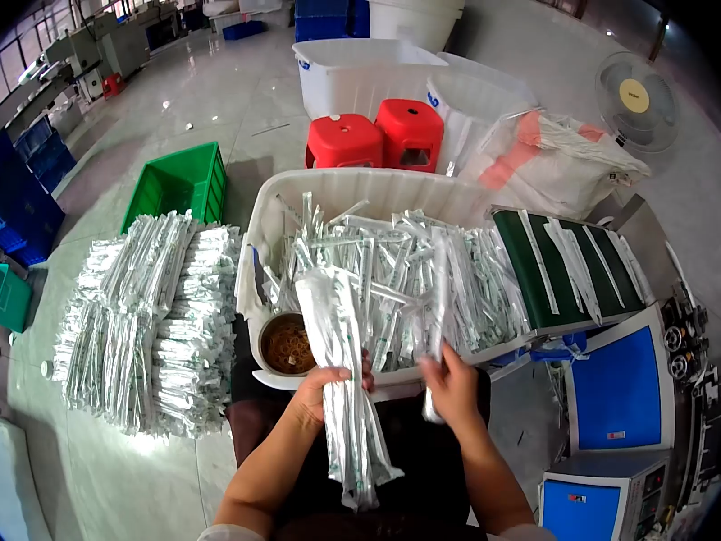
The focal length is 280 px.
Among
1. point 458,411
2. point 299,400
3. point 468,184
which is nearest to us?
point 458,411

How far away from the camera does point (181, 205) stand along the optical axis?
3.642ft

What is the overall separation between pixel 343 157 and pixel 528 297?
76.1 cm

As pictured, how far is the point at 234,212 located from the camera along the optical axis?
3.653ft

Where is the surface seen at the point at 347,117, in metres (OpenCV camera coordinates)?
(-0.046, -0.627, 1.006)

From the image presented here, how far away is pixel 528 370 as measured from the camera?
902 mm

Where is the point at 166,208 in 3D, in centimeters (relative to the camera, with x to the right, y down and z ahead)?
(-95.9, -32.9, 111.1)

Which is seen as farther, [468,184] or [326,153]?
[326,153]

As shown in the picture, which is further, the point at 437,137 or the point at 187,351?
the point at 437,137

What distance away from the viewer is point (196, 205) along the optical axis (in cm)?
108.0

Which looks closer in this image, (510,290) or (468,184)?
(510,290)

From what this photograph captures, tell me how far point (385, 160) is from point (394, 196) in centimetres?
43.6

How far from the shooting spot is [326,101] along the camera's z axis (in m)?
1.228

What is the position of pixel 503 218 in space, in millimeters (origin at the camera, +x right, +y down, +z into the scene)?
(372, -139, 645)

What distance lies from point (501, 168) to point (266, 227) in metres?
0.783

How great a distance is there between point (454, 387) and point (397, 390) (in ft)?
1.996

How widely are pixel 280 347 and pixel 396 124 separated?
969mm

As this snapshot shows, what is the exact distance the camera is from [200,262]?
0.596 meters

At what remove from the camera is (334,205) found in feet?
2.572

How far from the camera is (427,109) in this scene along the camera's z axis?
106.5 centimetres

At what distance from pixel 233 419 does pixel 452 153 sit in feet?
4.148

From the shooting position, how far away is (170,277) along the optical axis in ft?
1.774

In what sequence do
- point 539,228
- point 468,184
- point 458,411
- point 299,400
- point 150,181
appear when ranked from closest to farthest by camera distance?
point 458,411
point 299,400
point 539,228
point 468,184
point 150,181
